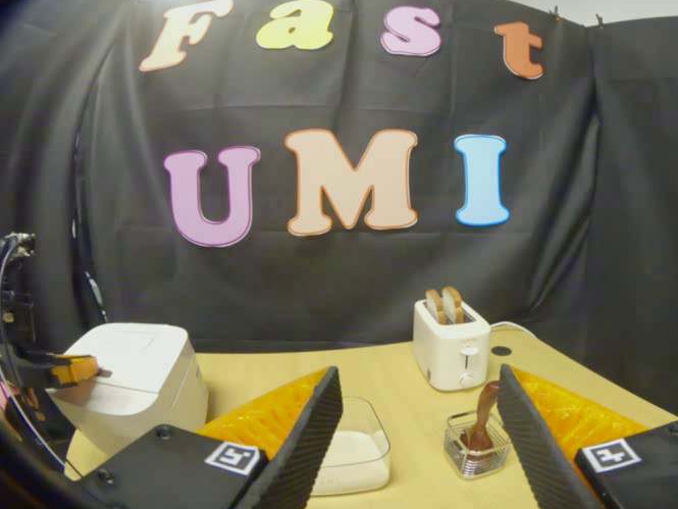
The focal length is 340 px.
Q1. How far are the point at (346, 443) and the white toaster at (450, 350) from each other? (Unit: cm) Return JSON.
A1. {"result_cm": 28.2}

Q2. nearer the camera? the white toaster at (450, 350) or the wooden spoon at (482, 411)
Return JSON.
A2. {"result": "wooden spoon"}

Q3. What depth would a depth sensor at the camera report for the point at (508, 335)? (Unit: cm) Return JSON.
A3. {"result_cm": 80.0}

Q4. Between the point at (548, 130) and the wooden spoon at (482, 411), what's the distance? (Unit: cm) Return JSON.
A4. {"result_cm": 100.0}

Q5. The point at (346, 443) vs the point at (555, 272), which is nearer the lens? Return JSON.
A5. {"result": "point at (346, 443)"}

Q6. What's the camera depth reading for the point at (350, 304)? (Unit: cm) Return JSON.
A6. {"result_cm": 91.1}

Q7. what is distance of the point at (596, 282) to the camera
(Unit: cm) Return JSON.
A7. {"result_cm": 85.5}

